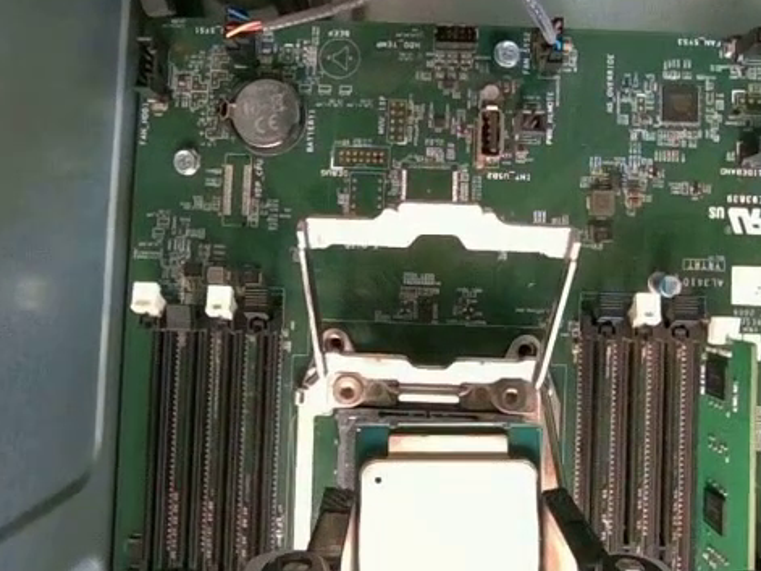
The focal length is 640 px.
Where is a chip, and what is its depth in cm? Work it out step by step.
Position in the image: (681, 97)
Edge pixels: (680, 83), (680, 123)
Apparent size = 123 − 83 = 40 px
Real size ≈ 1.2 cm
Distance = focal length × real size / apparent size = 640 × 1.2 / 40 = 19.2 cm
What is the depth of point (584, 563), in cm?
10.7
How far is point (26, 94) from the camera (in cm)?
14.3
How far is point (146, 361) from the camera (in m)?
0.186
